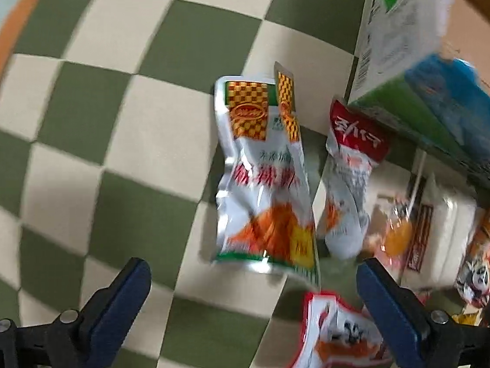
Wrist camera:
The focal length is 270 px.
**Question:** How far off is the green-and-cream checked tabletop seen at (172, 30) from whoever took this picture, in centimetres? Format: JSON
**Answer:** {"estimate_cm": 17.6}

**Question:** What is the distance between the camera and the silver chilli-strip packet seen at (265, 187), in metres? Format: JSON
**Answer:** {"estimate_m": 0.181}

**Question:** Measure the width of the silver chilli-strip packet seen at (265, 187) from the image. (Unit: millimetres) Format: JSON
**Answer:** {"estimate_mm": 60}

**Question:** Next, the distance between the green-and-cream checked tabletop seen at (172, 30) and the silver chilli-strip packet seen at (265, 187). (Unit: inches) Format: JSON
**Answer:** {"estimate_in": 5.5}

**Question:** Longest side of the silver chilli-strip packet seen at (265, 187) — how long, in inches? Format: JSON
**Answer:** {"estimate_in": 5.1}

